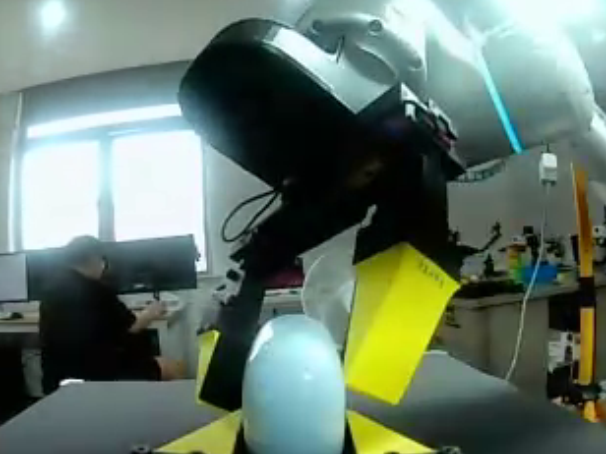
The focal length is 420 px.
depth to the spot at pixel column 237, row 401	17 cm
depth to the spot at pixel column 150, row 360	174 cm
depth to the spot at pixel column 73, row 40	229 cm
